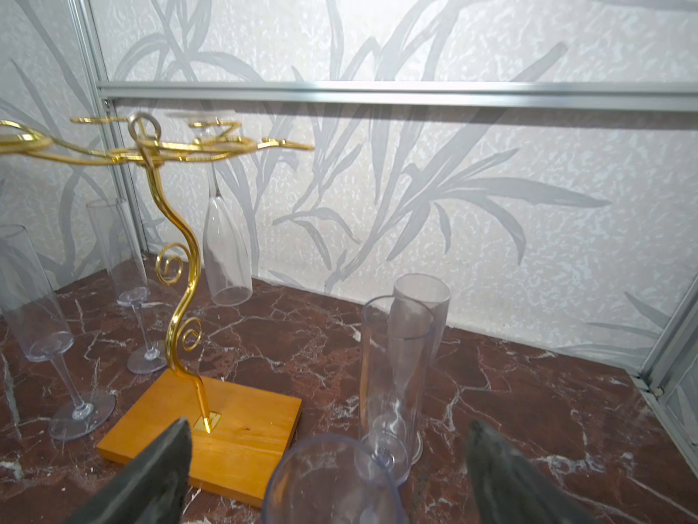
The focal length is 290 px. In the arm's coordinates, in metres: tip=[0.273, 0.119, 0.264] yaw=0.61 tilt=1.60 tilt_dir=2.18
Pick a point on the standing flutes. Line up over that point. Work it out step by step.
Standing flutes: at (397, 363)
Spot straight below the gripper: below the image
Error right in the image ~ 0.048 m
Error up in the image ~ 0.077 m
Image right, in the arm's axes = (cos(yaw), sin(yaw)) = (cos(0.61), sin(0.61)) = (0.820, 0.573)
Image up, in the arm's axes = (-sin(yaw), cos(yaw)) = (-0.573, 0.820)
Move = error right * image right + error up * image up = 0.048 * (0.820, 0.573) + 0.077 * (-0.573, 0.820) = (-0.005, 0.091) m
Target = tip + move = (0.273, 0.119) + (-0.005, 0.091) = (0.268, 0.210) m
Distance to move = sqrt((-0.005)**2 + 0.091**2) = 0.091 m
Lined up before the move (within 0.02 m)? 0.091 >= 0.02, so no
